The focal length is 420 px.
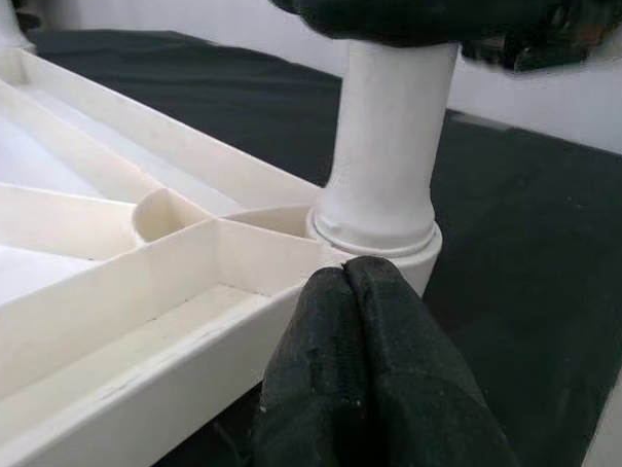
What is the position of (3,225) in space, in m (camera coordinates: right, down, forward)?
(-0.164, -0.004, 0.227)

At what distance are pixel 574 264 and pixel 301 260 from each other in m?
0.19

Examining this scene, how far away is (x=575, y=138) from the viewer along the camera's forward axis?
0.47m

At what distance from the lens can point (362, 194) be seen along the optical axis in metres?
0.16

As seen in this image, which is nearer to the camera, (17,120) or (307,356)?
(307,356)

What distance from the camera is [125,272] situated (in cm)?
16.5

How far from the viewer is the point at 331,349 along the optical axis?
0.215 feet

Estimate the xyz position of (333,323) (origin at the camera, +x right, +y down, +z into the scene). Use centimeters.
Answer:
(0.4, 1.5, 7.1)

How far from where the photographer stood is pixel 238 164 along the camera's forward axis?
10.21 inches

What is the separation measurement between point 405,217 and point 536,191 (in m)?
0.25

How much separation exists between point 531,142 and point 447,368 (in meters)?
0.49

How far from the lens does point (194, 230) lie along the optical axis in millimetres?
183

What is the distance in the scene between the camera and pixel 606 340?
211 mm

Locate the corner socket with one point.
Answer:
(378, 231)

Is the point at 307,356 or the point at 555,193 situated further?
the point at 555,193

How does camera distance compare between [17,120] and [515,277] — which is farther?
[17,120]

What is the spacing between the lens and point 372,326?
0.07 meters

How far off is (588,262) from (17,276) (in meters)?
0.33
